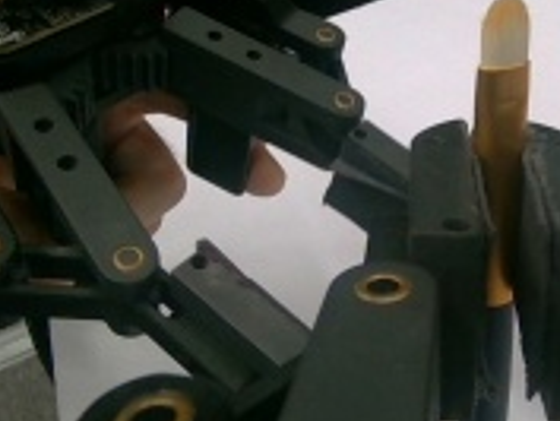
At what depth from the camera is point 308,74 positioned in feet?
0.517

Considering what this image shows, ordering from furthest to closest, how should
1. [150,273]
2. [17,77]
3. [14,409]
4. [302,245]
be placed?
[14,409] → [302,245] → [17,77] → [150,273]

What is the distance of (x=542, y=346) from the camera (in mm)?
76

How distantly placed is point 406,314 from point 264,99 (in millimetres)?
98

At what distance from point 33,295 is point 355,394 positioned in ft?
0.291

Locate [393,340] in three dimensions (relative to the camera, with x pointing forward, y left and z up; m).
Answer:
(0.063, -0.010, -0.012)

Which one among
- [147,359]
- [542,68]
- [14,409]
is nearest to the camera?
[147,359]

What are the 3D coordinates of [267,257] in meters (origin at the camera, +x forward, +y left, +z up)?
(0.320, 0.004, -0.021)

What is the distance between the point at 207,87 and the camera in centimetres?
16.4

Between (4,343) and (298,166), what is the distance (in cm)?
124.8

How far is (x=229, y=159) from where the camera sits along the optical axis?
0.203 metres

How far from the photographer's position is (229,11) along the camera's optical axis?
6.75 inches

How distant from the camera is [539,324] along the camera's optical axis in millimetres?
77

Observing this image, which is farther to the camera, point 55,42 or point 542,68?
point 542,68

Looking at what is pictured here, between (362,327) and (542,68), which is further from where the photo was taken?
(542,68)

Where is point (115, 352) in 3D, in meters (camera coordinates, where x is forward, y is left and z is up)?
(0.302, 0.063, -0.057)

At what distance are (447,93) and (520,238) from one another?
314 millimetres

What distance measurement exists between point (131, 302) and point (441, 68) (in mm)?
326

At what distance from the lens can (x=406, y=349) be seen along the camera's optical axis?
0.201 feet

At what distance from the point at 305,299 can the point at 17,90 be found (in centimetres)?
17.0

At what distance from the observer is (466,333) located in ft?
0.254

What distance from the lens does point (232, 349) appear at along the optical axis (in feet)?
0.418

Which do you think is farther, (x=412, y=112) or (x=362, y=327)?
(x=412, y=112)
